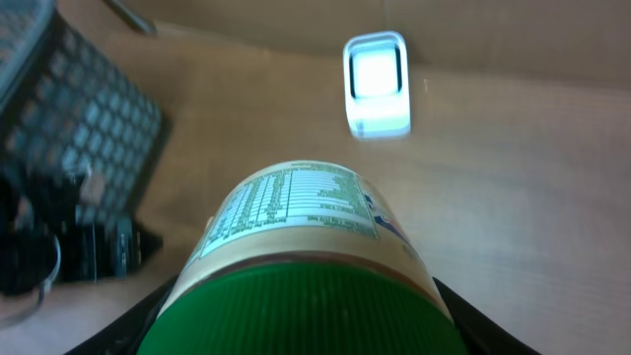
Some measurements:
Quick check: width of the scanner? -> Around 0.09 m across.
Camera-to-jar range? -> It's roughly 0.07 m from the lens.
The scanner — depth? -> 0.44 m.
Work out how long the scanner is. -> Roughly 0.15 m.
